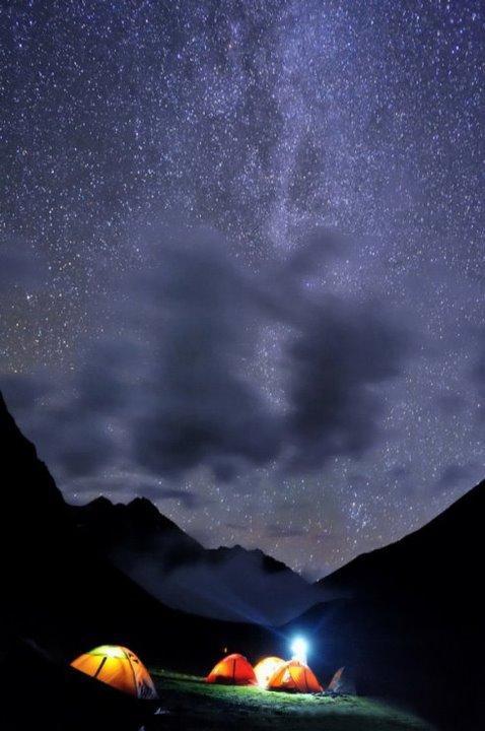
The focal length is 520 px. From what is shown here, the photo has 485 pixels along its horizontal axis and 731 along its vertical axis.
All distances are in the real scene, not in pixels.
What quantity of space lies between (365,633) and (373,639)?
5881 millimetres

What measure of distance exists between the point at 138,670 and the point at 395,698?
17.6 meters

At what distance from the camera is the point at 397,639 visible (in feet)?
106

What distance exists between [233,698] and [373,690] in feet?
37.5

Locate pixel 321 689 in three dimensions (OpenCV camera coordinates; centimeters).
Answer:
(393, 1620, 2578)

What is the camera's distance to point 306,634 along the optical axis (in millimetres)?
61375

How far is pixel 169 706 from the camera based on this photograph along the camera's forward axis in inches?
610

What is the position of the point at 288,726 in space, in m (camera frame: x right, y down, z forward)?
(1.27, 9.92, 14.18)

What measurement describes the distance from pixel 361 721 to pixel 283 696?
6047mm

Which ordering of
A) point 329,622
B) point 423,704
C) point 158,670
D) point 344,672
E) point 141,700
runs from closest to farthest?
point 141,700 → point 423,704 → point 344,672 → point 158,670 → point 329,622

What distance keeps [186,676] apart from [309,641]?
2017cm

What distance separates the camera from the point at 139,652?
57.4 m

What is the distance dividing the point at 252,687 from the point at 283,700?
18.6ft

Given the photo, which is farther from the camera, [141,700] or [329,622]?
[329,622]

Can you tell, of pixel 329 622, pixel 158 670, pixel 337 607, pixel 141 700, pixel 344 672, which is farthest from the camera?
pixel 337 607

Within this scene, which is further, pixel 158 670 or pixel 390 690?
pixel 158 670

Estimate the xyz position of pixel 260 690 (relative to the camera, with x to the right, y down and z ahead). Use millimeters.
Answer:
(845, 15466, 24531)

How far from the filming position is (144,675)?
50.6 ft

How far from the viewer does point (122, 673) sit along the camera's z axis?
48.8ft

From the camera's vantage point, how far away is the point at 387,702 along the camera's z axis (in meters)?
26.0

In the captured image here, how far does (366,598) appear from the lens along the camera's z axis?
59844mm

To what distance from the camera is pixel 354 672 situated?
96.4 feet
